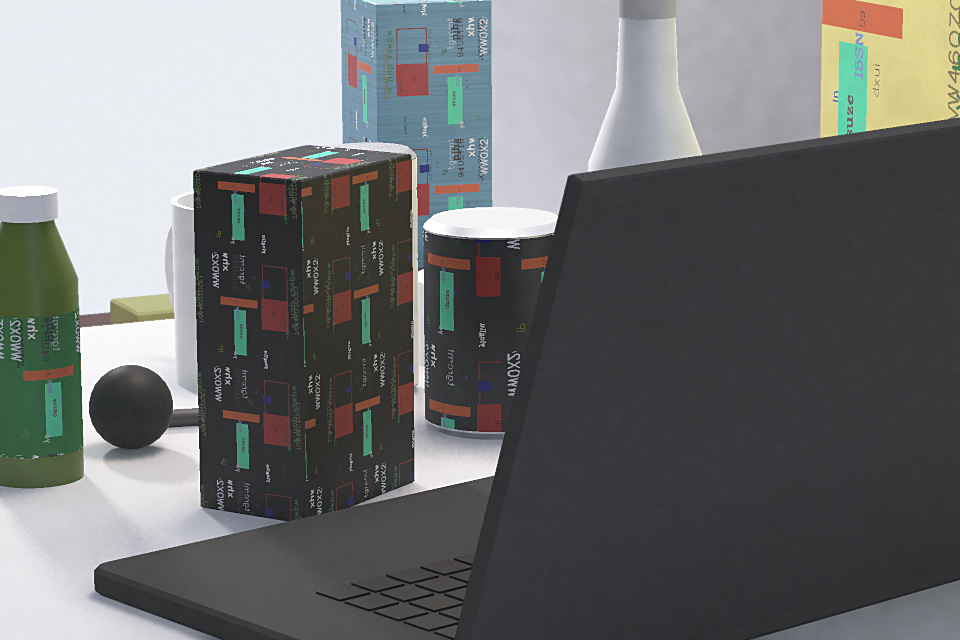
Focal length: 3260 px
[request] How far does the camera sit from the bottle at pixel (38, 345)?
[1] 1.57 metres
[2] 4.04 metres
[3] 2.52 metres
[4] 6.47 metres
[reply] [1] 1.57 metres
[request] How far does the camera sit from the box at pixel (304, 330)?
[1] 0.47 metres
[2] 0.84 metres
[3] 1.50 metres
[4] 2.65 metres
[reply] [3] 1.50 metres
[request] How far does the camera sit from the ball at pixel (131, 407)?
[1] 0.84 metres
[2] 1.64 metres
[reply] [2] 1.64 metres
